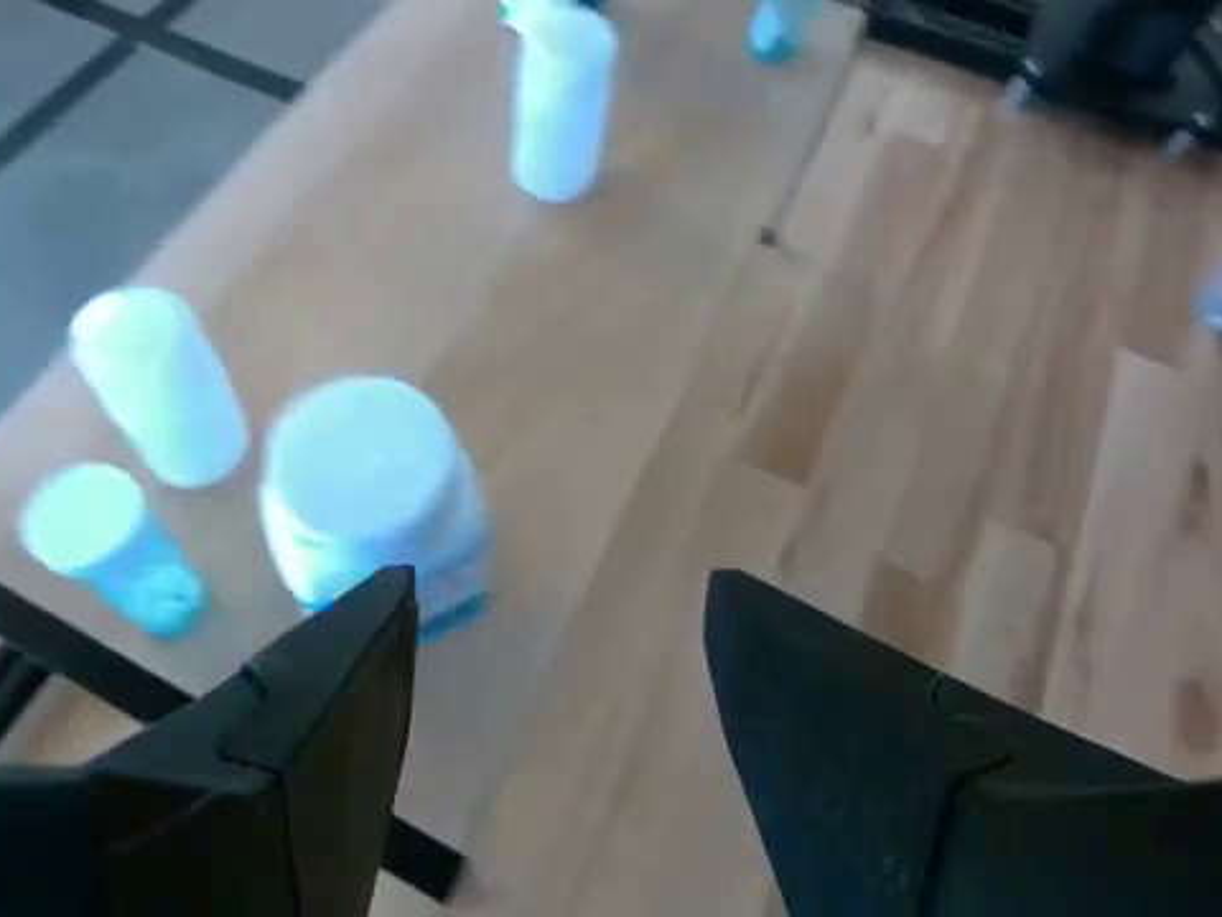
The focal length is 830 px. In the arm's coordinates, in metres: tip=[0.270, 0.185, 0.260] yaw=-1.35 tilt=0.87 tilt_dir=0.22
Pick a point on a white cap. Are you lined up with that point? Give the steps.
White cap: pixel (85, 505)
Spot straight below the gripper: (527, 834)
Gap right in the image ≈ -0.105 m
Gap up in the image ≈ 0.047 m
Image right, in the arm's axes = (cos(yaw), sin(yaw)) = (cos(-1.35), sin(-1.35)) = (0.219, -0.976)
Image up, in the arm's axes = (-sin(yaw), cos(yaw)) = (0.976, 0.219)
Move = gap right × image right + gap up × image up = -0.105 × (0.219, -0.976) + 0.047 × (0.976, 0.219) = (0.023, 0.113) m
Target = tip + move = (0.270, 0.185) + (0.023, 0.113) = (0.293, 0.298) m
Length of the move = √(0.023² + 0.113²) = 0.115 m
Lined up (within 0.02 m)? 0.115 ≥ 0.02, so no
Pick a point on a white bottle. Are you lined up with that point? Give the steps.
White bottle: pixel (143, 352)
Spot straight below the gripper: (527, 834)
Gap right in the image ≈ -0.102 m
Gap up in the image ≈ 0.092 m
Image right, in the arm's axes = (cos(yaw), sin(yaw)) = (cos(-1.35), sin(-1.35)) = (0.219, -0.976)
Image up, in the arm's axes = (-sin(yaw), cos(yaw)) = (0.976, 0.219)
Move = gap right × image right + gap up × image up = -0.102 × (0.219, -0.976) + 0.092 × (0.976, 0.219) = (0.067, 0.120) m
Target = tip + move = (0.270, 0.185) + (0.067, 0.120) = (0.337, 0.305) m
Length of the move = √(0.067² + 0.120²) = 0.137 m
Lined up (within 0.02 m)? 0.137 ≥ 0.02, so no
